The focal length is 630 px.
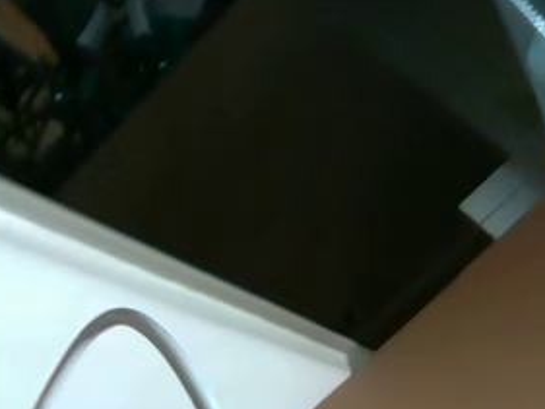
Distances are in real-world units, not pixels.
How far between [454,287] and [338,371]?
0.722 ft

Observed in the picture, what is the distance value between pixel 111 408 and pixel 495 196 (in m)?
0.731

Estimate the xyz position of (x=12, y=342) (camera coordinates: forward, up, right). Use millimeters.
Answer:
(572, -128, -242)

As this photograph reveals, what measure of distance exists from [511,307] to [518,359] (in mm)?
77

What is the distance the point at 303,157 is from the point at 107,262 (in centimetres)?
43.4

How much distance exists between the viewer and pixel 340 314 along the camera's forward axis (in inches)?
41.07

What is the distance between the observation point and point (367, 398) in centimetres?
96.4

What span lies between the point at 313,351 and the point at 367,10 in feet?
1.590

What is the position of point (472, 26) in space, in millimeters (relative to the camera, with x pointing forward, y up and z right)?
(1012, 277, 311)

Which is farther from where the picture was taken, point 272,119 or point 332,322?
point 332,322

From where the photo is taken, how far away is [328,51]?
0.891 meters

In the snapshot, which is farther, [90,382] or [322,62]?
[322,62]

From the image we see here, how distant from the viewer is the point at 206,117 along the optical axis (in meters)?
0.834

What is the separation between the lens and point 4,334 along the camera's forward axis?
1.841 feet

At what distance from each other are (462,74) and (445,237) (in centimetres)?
28.3

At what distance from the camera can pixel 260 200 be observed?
94.0 centimetres

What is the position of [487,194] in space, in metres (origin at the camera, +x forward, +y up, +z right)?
(1.110, 0.015, 0.374)

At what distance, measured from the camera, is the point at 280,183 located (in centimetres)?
94.4

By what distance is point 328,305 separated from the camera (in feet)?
3.398

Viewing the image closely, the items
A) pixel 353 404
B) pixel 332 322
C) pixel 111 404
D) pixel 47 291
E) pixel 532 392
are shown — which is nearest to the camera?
pixel 47 291

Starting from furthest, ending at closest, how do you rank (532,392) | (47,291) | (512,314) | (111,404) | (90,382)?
(512,314)
(532,392)
(111,404)
(90,382)
(47,291)

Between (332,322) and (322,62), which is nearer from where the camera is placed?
(322,62)

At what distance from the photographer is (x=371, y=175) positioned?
3.359 feet
